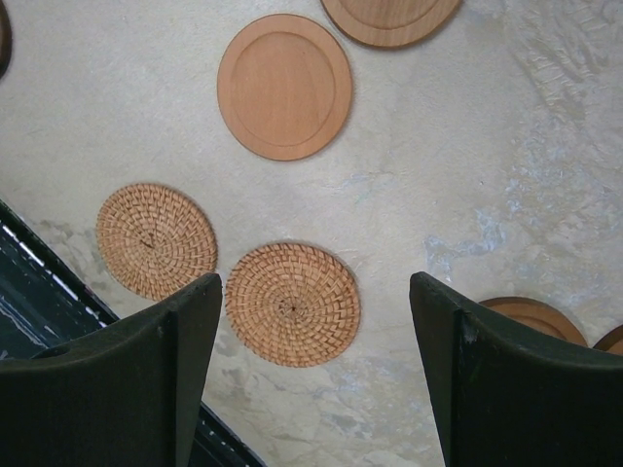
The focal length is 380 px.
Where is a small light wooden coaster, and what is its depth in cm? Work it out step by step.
Position in the image: (529, 311)
Endpoints: (498, 298), (583, 335)
Size in pixels = √((583 - 498)² + (335 - 298)²) = 93 px
True size ≈ 6.3 cm
Depth = focal length × true size / size in pixels = 380 × 6.3 / 93 = 25.7 cm
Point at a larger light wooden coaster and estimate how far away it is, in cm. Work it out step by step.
Position in the image: (284, 80)
Endpoints: (218, 87), (351, 87)
Size in pixels = 351 - 218 = 133 px
True size ≈ 9.0 cm
Depth = focal length × true size / size in pixels = 380 × 9.0 / 133 = 25.7 cm
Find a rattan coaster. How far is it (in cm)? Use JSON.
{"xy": [290, 294], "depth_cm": 29.4}
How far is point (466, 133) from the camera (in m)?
0.25
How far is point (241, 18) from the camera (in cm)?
24.4
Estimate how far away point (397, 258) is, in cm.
27.8
